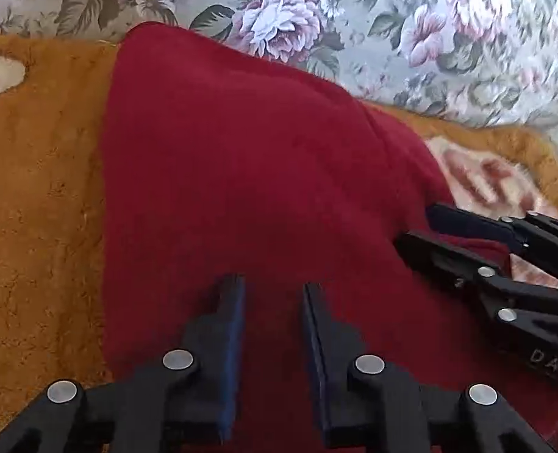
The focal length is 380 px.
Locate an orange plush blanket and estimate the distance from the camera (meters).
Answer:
[17, 197], 0.150 meters

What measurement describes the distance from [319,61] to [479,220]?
8.69 inches

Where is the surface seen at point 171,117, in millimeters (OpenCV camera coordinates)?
(-44, -44, 144)

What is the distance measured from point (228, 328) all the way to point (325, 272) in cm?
5.8

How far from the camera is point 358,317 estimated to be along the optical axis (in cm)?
14.1

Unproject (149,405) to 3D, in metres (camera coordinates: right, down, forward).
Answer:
(-0.024, 0.034, 0.063)

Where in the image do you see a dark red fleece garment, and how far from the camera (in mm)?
(249,172), 141 mm

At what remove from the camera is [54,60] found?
0.744ft

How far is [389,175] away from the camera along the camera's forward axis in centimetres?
19.1

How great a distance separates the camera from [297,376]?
116 millimetres

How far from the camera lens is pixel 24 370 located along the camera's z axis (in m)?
0.108

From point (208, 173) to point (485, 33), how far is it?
0.402 m

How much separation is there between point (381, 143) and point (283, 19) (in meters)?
0.171

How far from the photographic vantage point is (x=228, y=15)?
0.910 ft

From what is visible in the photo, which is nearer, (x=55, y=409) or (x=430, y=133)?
(x=55, y=409)

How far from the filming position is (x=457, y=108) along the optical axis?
0.400 meters

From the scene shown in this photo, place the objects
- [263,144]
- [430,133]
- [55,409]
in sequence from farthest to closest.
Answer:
[430,133] > [263,144] > [55,409]

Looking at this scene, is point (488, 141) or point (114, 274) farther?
point (488, 141)

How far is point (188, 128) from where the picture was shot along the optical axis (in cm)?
14.2
